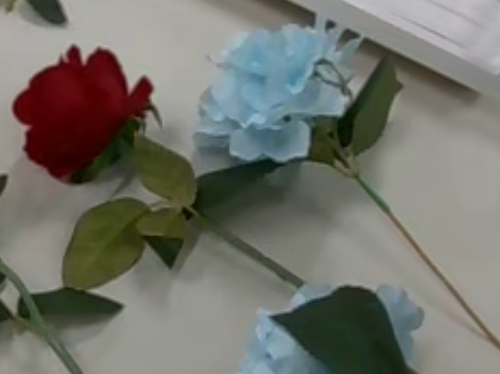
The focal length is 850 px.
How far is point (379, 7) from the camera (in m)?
0.733
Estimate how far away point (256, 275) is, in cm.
52.4
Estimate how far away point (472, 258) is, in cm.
56.9
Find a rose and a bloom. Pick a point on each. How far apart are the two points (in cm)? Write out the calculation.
Rose: at (68, 117), depth ≈ 51.3 cm
Bloom: at (262, 94), depth ≈ 51.3 cm
Difference across the image ≈ 11.8 cm
Depth difference = 51.3 - 51.3 = 0.0 cm
Total distance = √(difference across the image² + depth difference²) = √(11.8² + 0.0²) = 11.8 cm
